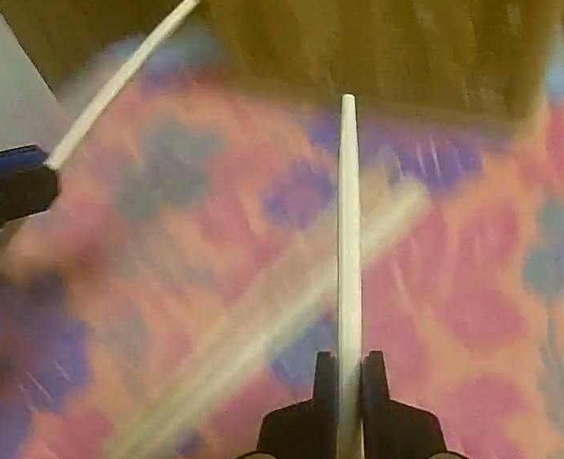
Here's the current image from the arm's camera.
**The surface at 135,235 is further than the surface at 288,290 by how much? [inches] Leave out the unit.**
1.5

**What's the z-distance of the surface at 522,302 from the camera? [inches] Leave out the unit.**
7.8

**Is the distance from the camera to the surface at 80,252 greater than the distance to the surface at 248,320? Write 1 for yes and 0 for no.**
1

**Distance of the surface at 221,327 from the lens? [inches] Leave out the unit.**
8.8

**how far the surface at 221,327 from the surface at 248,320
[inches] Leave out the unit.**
0.5

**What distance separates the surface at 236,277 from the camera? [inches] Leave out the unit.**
9.3

